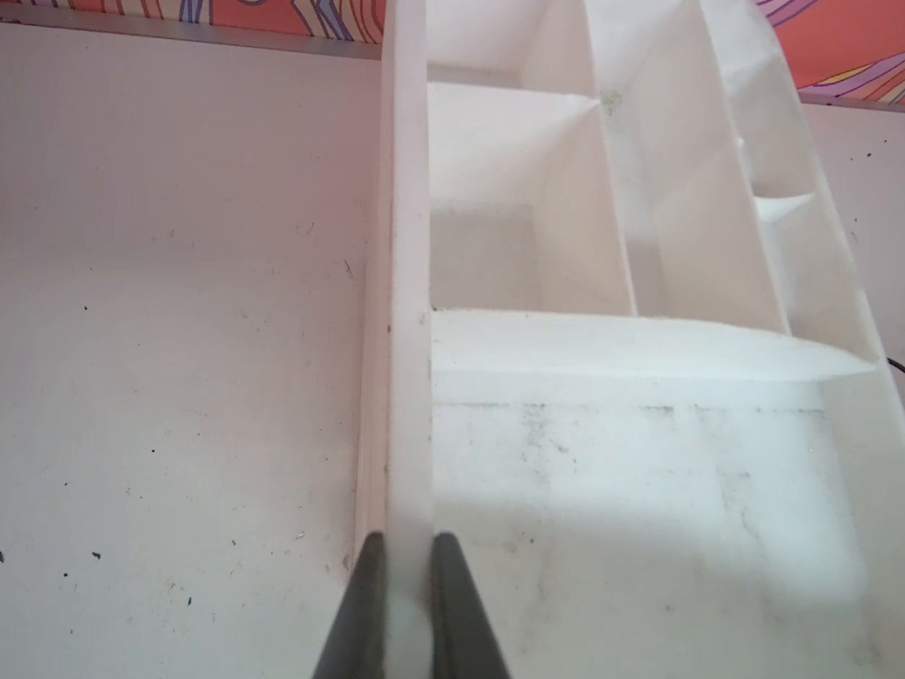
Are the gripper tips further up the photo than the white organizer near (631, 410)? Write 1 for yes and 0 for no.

0.

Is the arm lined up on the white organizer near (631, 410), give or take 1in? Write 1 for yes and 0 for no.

0

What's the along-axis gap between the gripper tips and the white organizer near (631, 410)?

Roughly 0.066m.

